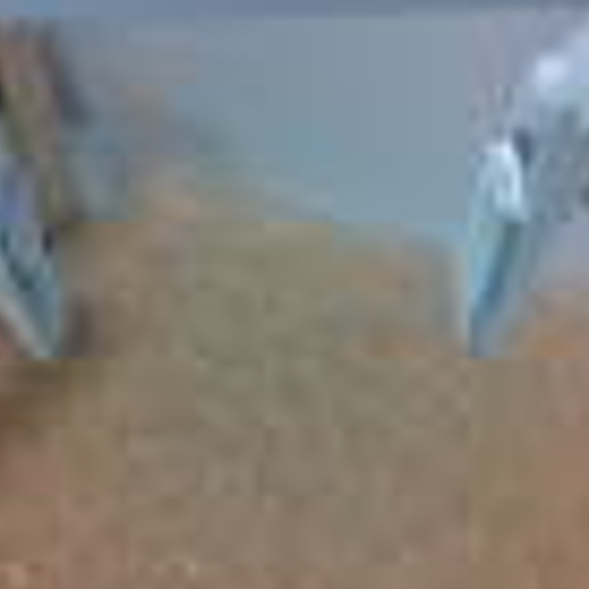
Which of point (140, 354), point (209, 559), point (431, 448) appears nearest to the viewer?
point (209, 559)

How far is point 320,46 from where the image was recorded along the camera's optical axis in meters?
0.503

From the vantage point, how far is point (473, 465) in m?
0.425

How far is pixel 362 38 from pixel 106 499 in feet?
0.898

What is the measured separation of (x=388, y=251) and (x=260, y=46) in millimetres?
142

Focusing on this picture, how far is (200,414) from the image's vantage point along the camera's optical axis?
45.4cm

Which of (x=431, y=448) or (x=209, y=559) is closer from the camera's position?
(x=209, y=559)

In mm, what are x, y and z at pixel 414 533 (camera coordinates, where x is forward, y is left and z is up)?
(399, -53, -107)

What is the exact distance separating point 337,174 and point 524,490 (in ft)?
0.743

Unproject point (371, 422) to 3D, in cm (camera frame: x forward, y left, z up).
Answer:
(44.6, -3.8, -6.4)

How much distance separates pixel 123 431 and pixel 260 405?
0.228ft

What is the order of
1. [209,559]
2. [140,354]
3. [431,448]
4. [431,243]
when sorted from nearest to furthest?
[209,559] → [431,448] → [140,354] → [431,243]

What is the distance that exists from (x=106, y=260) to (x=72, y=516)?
0.187m

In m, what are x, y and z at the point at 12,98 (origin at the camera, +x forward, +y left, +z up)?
(0.512, 0.159, 0.111)

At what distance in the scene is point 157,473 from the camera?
16.83 inches

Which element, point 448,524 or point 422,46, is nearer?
point 448,524

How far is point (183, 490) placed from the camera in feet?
1.377

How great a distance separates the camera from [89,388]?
1.544ft

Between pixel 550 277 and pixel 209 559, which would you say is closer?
pixel 209 559

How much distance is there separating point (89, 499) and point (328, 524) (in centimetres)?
11.2

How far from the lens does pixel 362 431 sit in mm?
442

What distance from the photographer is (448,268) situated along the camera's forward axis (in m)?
0.532

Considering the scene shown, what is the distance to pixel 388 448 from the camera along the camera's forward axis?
434 mm
